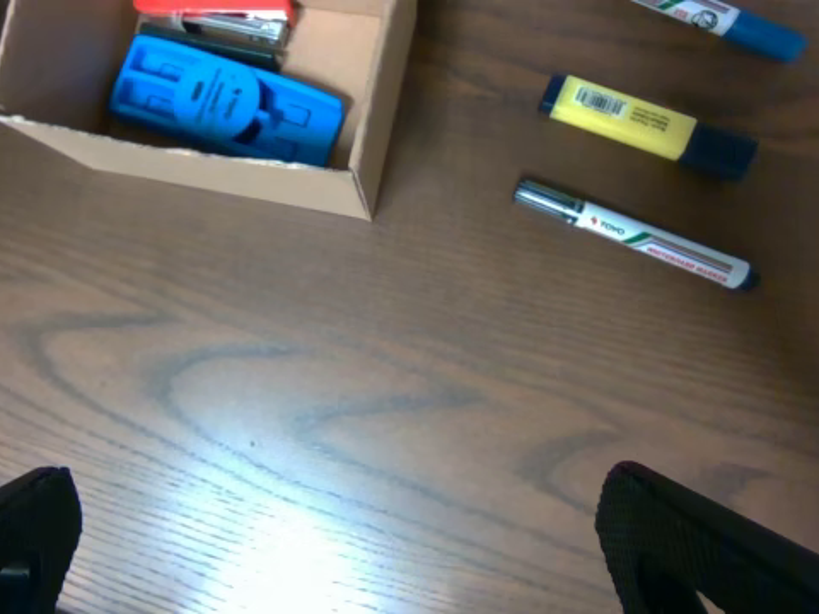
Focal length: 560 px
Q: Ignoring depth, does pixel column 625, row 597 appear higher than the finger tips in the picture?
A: no
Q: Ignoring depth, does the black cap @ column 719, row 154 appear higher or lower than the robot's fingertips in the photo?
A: higher
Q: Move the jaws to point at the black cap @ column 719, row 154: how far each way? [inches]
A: right by 8.3 inches, up by 0.8 inches
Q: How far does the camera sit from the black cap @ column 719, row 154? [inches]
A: 11.8 inches
